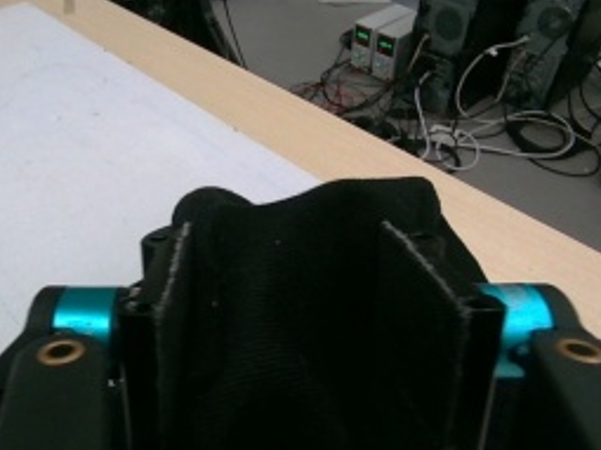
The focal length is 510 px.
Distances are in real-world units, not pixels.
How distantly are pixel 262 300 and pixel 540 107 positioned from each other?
1.751 meters

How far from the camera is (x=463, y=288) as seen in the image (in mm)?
80

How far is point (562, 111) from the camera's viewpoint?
5.520 feet

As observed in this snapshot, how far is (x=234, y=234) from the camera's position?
0.113 m

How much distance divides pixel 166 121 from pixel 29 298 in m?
0.184

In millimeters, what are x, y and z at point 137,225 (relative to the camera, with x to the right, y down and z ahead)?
(-102, 0, 312)

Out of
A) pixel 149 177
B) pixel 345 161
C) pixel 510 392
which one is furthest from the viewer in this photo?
pixel 345 161

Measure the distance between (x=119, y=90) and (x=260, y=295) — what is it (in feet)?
1.275

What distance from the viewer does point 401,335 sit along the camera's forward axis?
0.306 ft

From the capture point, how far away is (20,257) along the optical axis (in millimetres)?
290

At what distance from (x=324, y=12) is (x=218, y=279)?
2.323 metres

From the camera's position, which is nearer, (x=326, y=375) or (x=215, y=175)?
(x=326, y=375)

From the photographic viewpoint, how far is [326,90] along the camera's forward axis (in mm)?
1762

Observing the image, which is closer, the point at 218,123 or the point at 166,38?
the point at 218,123

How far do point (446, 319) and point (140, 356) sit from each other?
0.045 metres

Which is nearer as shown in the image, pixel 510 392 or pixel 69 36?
pixel 510 392

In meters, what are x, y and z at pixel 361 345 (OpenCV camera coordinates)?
(0.012, 0.024, 0.105)

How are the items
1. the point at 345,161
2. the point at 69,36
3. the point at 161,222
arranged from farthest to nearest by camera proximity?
the point at 69,36 → the point at 345,161 → the point at 161,222

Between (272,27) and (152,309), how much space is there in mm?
2240

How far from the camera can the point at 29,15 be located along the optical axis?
0.555m

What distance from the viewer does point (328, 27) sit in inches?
84.19

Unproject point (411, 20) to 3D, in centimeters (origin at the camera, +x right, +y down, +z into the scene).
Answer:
(35.8, -67.6, 177.6)

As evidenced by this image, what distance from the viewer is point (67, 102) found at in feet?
1.375
